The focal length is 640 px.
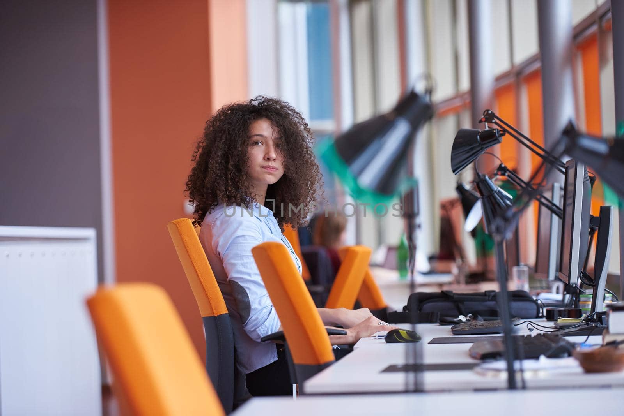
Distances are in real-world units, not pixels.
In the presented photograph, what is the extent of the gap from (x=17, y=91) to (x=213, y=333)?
9.02 feet

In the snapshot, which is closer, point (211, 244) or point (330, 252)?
point (211, 244)

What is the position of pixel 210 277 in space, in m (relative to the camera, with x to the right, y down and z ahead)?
(-0.34, 0.23, 2.12)

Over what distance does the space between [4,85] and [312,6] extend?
668 centimetres

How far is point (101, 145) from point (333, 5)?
19.6 feet

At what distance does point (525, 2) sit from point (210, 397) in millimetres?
5534

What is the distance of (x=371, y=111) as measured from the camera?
9570mm

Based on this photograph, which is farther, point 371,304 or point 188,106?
point 188,106

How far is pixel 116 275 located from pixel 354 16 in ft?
19.4

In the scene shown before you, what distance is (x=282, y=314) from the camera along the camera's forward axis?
5.55 feet

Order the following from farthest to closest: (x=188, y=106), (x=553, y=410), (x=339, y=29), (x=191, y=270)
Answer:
(x=339, y=29) > (x=188, y=106) > (x=191, y=270) > (x=553, y=410)

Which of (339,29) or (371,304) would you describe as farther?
(339,29)

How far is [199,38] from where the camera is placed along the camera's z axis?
587 cm

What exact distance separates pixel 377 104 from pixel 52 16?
559 cm

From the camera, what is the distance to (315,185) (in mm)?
3000

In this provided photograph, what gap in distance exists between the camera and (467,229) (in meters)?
3.00

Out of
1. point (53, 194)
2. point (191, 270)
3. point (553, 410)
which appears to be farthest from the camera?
point (53, 194)

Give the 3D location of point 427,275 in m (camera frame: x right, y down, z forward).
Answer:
(0.99, 0.58, 5.43)

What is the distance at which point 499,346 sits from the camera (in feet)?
4.87

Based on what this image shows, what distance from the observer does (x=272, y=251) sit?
1.63m

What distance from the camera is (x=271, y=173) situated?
2525 millimetres

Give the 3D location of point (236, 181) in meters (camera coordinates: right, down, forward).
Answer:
(-0.29, -0.10, 2.47)

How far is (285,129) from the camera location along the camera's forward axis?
263cm
